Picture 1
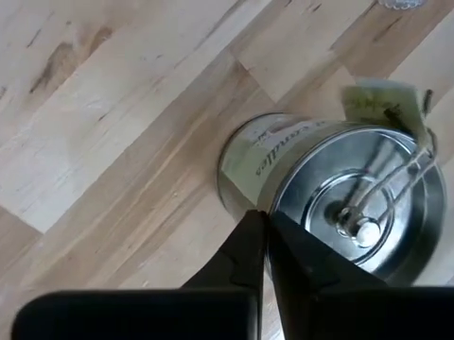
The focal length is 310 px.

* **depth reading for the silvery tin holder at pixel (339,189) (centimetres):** 11
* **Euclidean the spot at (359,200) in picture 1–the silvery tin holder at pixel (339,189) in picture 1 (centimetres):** 1
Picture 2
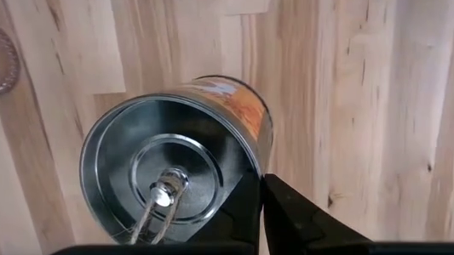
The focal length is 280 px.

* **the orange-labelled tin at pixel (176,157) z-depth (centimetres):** 12
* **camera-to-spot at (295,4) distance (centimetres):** 22
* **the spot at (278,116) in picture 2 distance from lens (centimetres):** 24
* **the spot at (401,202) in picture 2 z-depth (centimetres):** 25
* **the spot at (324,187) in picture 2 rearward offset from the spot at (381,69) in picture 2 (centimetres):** 3
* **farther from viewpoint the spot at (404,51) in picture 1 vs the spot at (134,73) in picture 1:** spot at (404,51) in picture 1
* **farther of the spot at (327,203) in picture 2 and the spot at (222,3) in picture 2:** spot at (327,203) in picture 2
